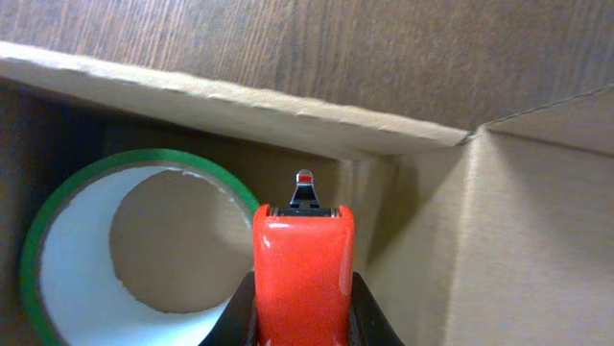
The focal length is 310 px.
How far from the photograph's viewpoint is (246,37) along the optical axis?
168 millimetres

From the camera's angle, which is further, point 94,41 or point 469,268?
point 94,41

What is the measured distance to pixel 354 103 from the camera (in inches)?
7.00

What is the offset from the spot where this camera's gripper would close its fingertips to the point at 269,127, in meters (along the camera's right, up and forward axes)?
(-0.011, 0.049, 0.004)

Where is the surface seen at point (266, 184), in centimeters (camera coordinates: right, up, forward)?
(-2.1, -0.6, 16.9)

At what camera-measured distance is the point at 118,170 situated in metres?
0.11

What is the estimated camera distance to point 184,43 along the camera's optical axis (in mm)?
163

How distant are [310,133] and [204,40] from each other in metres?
0.10

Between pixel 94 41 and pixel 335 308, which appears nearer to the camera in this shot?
pixel 335 308

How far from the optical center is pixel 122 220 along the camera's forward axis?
6.25 inches

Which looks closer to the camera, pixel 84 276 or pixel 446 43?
pixel 84 276

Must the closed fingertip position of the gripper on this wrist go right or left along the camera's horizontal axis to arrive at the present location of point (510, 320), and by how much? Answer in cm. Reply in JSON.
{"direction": "right", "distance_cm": 5.4}

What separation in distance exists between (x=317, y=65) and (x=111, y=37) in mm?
107

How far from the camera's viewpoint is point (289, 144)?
0.478 feet

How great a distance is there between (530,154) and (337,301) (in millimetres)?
63

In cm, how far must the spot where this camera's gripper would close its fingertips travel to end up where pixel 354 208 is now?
8.4

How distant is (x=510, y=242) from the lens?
0.262ft

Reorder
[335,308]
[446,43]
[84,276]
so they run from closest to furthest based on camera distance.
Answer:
[335,308] < [84,276] < [446,43]

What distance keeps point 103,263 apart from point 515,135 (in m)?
0.18

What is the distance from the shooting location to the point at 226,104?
73mm

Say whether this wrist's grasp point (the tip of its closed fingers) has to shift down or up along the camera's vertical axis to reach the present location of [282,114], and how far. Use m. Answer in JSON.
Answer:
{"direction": "up", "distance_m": 0.049}

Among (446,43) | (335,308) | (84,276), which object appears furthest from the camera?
(446,43)

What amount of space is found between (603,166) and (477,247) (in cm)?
4.4

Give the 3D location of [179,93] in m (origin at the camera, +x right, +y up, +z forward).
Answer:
(-0.028, 0.018, 0.070)

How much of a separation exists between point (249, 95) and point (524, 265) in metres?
0.08

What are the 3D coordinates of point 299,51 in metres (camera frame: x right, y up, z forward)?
(-0.002, 0.067, 0.173)

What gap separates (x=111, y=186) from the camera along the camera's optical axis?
131 mm
